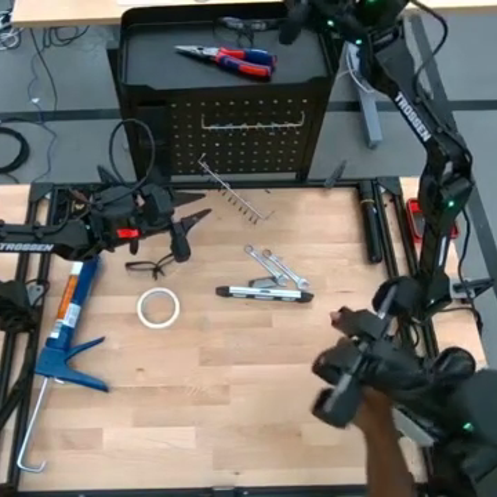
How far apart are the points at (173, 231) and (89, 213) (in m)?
0.161
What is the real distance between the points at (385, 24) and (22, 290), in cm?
84.1
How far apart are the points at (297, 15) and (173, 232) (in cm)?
42.8
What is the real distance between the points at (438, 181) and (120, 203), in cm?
53.0
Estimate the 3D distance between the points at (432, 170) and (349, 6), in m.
0.304
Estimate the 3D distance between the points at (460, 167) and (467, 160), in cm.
3.2
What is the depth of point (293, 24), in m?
0.703
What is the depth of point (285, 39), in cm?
73.7
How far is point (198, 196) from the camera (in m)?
0.881
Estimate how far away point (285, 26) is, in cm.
71.6
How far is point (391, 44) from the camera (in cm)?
71.9
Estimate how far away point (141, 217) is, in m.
0.828
